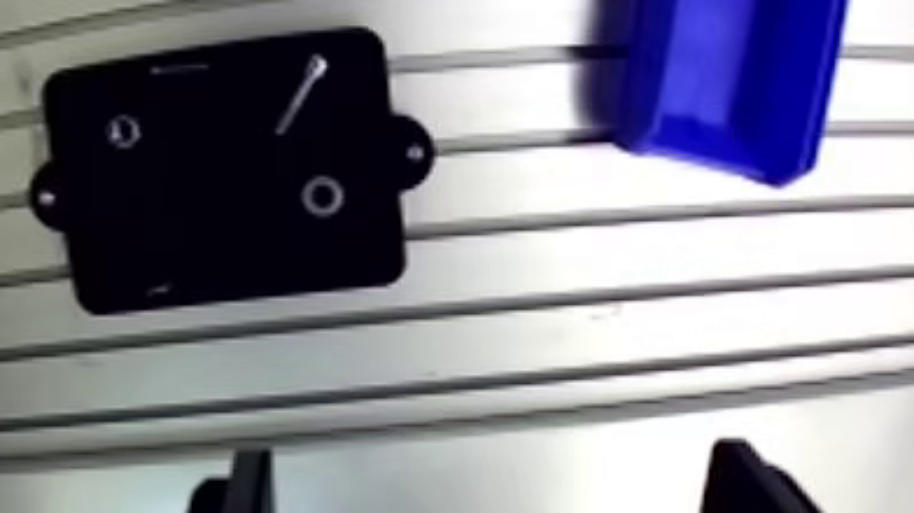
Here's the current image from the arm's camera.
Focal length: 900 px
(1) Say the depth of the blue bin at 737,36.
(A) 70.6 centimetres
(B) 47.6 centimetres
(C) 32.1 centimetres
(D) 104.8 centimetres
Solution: B
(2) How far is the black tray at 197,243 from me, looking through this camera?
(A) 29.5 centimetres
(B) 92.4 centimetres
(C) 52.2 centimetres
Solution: C
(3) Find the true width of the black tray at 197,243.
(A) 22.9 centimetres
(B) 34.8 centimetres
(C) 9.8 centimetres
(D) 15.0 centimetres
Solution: D
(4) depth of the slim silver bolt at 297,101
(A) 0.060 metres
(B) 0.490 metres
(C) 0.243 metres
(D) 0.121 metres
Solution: B
